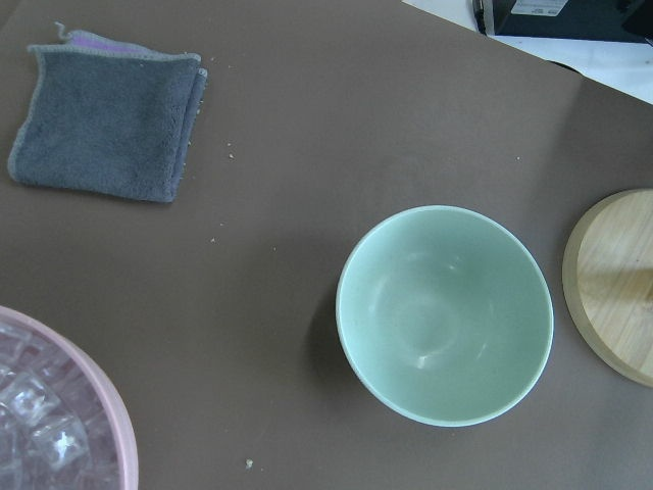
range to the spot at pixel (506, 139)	381 millimetres.
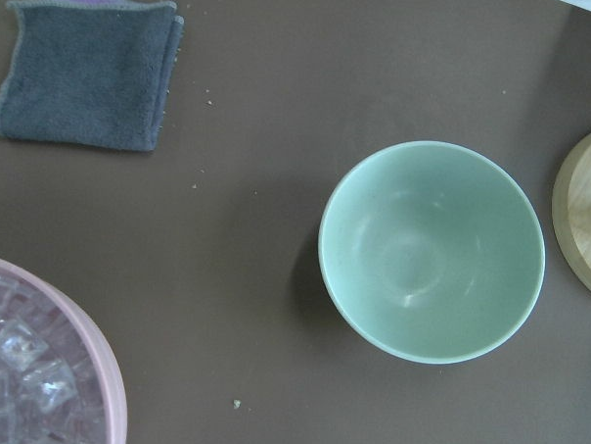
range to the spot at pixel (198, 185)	337 millimetres.
